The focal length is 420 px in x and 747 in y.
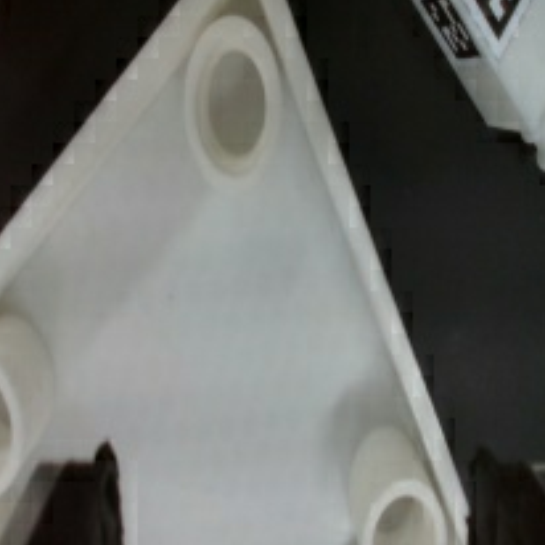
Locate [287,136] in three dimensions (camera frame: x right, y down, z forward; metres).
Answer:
(0.006, -0.030, 0.165)

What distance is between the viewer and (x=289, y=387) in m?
0.18

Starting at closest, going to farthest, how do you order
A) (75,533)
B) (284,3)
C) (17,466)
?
1. (75,533)
2. (284,3)
3. (17,466)

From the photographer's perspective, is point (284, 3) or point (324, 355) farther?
point (324, 355)

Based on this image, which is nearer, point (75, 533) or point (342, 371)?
point (75, 533)

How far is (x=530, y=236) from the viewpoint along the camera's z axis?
0.18 m

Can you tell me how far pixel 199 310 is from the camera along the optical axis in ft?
0.57

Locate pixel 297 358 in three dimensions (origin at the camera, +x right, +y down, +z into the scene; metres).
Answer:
(0.011, 0.021, 0.178)

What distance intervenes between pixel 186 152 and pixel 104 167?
0.03 meters

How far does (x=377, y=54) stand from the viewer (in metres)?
0.16

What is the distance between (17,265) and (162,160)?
0.06 metres

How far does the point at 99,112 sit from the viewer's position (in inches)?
5.66

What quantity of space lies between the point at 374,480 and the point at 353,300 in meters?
0.04

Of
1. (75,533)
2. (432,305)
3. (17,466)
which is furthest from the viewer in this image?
(432,305)

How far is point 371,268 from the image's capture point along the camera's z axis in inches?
5.73

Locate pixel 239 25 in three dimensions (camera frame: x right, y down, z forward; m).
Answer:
(-0.011, -0.047, 0.139)

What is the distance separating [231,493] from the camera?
184 mm

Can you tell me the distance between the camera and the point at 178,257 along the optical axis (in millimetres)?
171

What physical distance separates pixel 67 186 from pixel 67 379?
50 millimetres

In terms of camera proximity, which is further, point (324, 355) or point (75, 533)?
point (324, 355)

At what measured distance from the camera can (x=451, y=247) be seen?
175 millimetres

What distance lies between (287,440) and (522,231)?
0.11 meters
